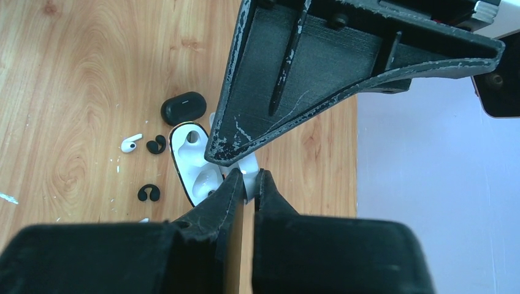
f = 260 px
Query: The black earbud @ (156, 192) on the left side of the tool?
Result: Yes.
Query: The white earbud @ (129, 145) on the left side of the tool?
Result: Yes.
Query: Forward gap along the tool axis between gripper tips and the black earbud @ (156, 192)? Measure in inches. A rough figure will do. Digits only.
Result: 3
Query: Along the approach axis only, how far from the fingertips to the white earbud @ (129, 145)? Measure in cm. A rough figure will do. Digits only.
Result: 13
